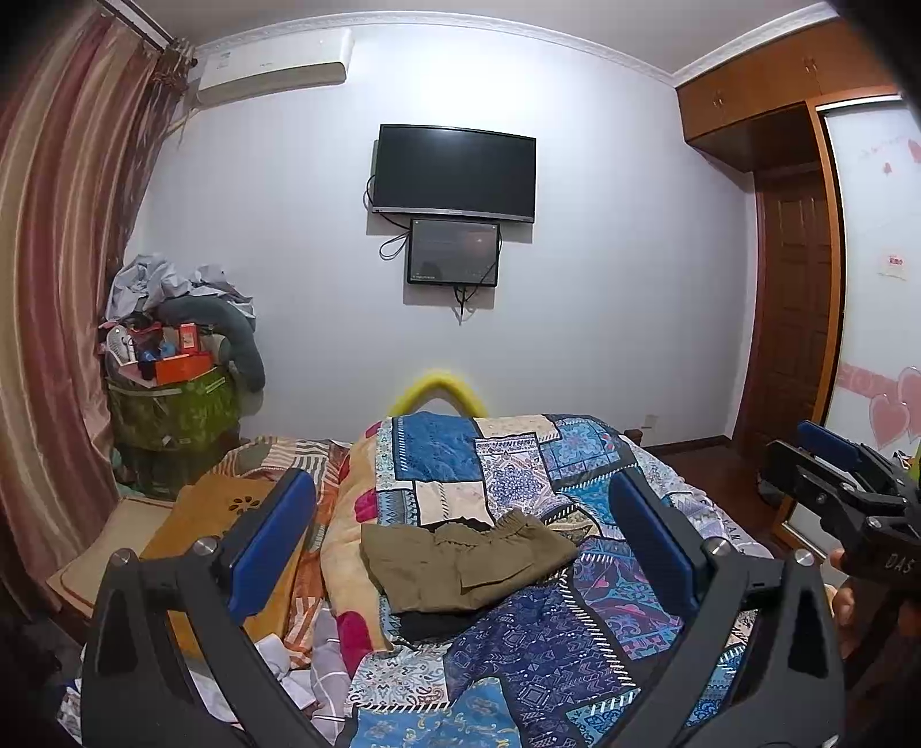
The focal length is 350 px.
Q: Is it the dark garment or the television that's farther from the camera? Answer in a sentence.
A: Seen from the camera, of the dark garment and the television the further one is the television.
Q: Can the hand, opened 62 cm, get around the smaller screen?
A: Yep
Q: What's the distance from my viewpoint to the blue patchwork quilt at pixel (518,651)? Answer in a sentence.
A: Relative to the camera, the blue patchwork quilt sits at a depth of 31.3 cm.
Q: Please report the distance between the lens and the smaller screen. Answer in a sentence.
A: The smaller screen has a depth from the camera of 146.4 cm.
